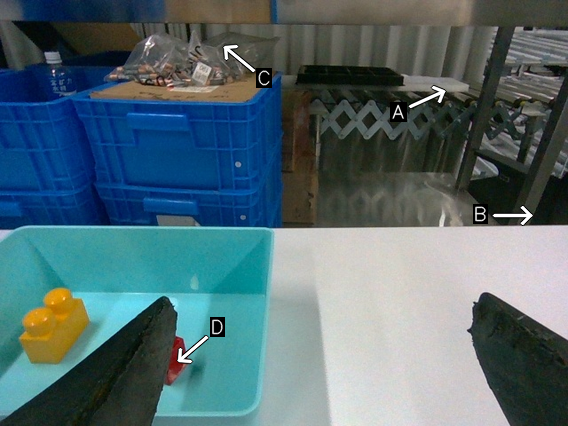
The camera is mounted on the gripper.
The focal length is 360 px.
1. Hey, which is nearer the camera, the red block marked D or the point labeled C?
The red block marked D.
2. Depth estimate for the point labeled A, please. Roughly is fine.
162 cm.
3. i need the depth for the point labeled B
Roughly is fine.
104 cm.
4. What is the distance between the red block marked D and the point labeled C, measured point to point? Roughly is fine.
73 cm.
